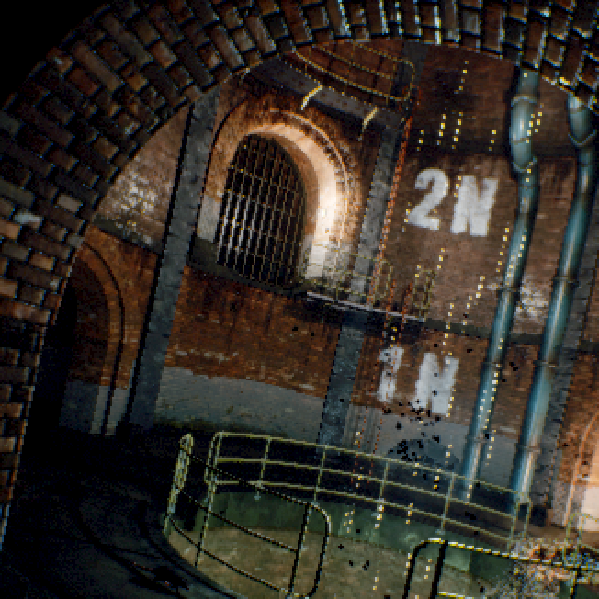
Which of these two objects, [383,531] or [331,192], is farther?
[331,192]

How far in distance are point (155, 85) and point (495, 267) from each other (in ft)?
48.6

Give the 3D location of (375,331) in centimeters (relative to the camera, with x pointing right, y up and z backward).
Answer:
(214, -96, -1663)

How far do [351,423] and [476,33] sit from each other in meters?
14.4

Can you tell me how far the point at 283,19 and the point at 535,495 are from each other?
47.3 feet

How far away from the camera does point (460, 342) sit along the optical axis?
53.4ft

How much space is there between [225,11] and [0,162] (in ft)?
3.68

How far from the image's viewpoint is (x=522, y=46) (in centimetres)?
250

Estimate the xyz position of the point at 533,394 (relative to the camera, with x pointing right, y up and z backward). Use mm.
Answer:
(5865, -2412, -14673)

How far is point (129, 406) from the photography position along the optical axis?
13.3 m

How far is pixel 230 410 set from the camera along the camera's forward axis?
15.4 metres

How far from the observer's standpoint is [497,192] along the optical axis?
1684 cm

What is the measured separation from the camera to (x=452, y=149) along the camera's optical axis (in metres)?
17.2

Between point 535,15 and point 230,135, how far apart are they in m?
13.5

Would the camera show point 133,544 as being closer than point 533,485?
Yes

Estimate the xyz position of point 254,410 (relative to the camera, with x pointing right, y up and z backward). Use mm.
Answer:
(-1218, -3043, -15645)

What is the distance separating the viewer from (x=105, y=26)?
2458 millimetres

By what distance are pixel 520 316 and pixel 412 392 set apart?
3459mm

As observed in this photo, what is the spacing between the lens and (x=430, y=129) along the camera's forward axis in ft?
57.1

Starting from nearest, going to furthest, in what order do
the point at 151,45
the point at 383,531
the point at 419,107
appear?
the point at 151,45 < the point at 383,531 < the point at 419,107

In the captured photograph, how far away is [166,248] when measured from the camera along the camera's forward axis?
1383 centimetres

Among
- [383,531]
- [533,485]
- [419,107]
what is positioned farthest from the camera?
[419,107]

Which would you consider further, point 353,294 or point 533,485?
point 353,294
